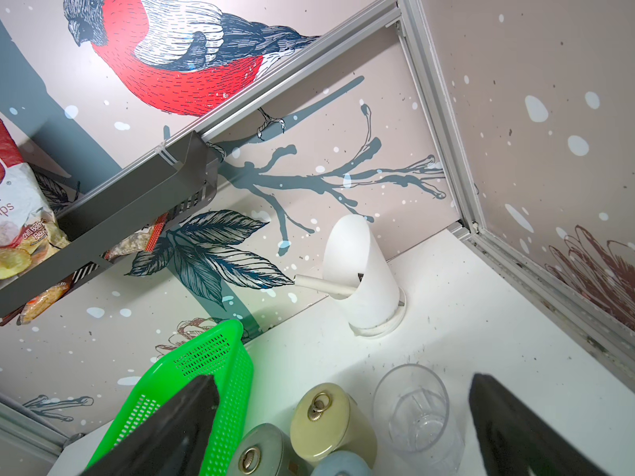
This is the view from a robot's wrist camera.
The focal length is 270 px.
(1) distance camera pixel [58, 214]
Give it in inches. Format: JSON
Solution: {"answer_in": 20.2}
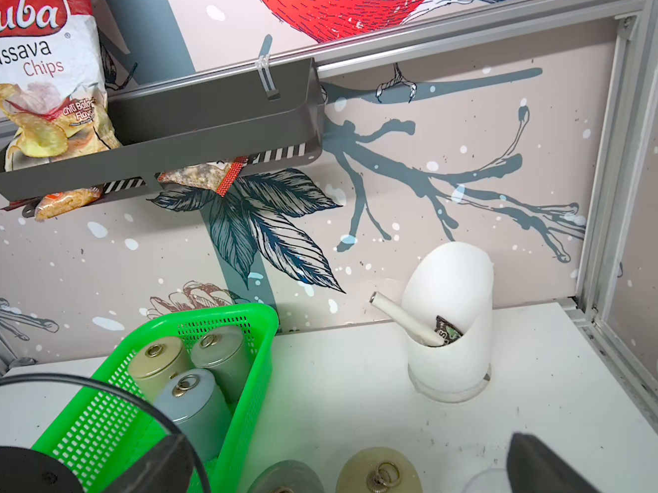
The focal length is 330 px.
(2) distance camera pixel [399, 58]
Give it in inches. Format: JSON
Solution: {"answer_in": 16.7}
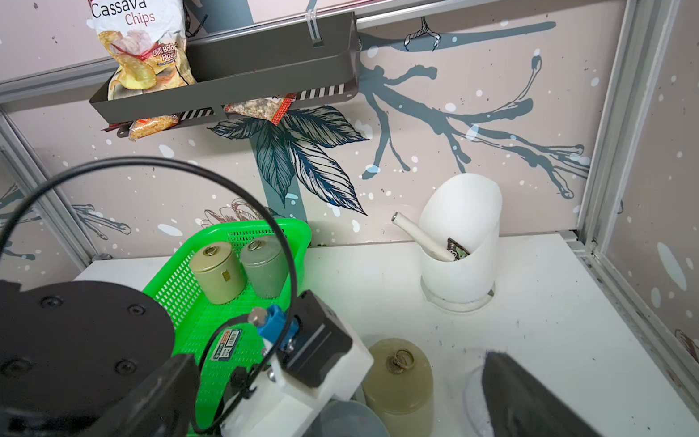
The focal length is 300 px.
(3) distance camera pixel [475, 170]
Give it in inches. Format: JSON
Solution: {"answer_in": 24.2}
